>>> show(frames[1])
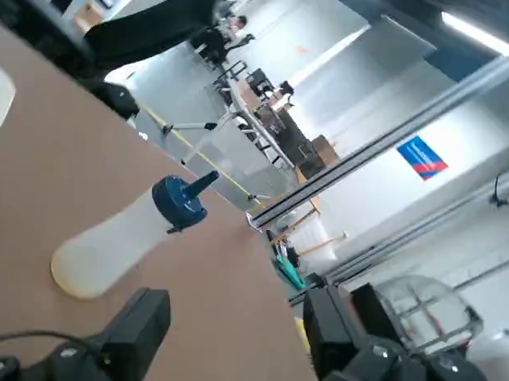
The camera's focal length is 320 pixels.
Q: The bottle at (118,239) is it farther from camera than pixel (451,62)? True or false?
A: False.
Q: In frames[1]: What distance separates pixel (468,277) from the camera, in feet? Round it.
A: 11 feet, roughly.
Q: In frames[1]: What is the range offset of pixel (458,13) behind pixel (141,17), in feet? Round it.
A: Pixel (458,13) is 8 feet farther back.
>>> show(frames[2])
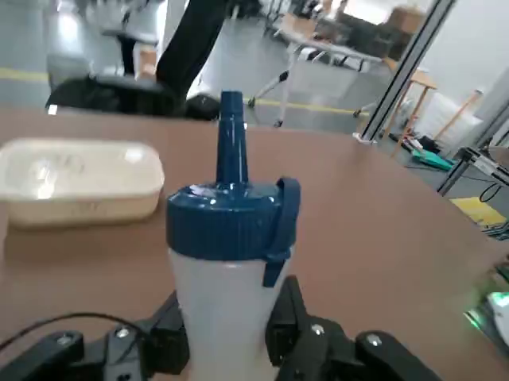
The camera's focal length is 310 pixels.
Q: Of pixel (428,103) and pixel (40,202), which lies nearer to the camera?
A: Pixel (40,202) is nearer the lens.
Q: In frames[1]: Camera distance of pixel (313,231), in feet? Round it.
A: 12 feet or so.
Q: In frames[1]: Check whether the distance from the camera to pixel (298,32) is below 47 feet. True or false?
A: True.
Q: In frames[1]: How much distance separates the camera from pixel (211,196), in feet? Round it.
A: The camera is 3 feet from pixel (211,196).
